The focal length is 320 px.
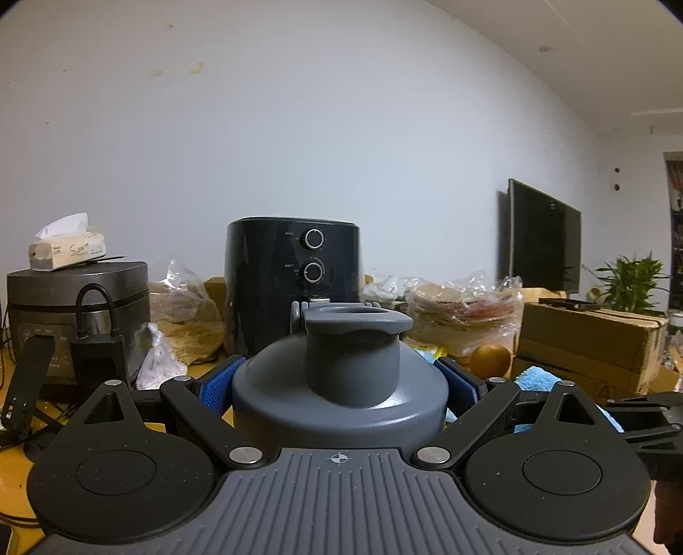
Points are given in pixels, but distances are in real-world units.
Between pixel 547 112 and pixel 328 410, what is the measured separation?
2.430 m

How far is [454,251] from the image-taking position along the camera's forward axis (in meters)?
1.280

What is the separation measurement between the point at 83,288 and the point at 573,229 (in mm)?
2285

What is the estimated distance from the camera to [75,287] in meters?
0.306

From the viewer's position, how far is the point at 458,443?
0.065 meters

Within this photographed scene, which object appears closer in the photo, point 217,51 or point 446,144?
point 217,51

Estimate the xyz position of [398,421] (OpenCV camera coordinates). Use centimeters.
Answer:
(1.8, 3.9, 8.7)

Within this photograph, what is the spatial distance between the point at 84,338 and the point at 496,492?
0.404 metres

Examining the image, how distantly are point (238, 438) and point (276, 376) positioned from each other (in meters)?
0.035

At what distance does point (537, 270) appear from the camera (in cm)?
144.7

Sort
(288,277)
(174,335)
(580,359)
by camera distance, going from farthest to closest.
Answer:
(174,335) → (288,277) → (580,359)

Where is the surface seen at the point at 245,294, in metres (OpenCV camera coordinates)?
(-0.158, 0.011, 0.526)

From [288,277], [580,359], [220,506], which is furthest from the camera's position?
[288,277]

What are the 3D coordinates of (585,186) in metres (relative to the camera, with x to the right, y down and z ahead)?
(2.006, -0.826, 1.901)

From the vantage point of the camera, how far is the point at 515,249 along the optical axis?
1.342 m

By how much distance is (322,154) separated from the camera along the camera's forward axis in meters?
0.983

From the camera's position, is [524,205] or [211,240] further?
[524,205]

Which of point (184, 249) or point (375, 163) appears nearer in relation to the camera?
point (184, 249)

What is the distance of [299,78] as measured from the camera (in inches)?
35.84

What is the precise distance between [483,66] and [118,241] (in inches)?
73.56

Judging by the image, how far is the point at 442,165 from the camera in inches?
47.37

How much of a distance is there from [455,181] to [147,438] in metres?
1.393

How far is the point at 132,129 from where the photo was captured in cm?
71.3
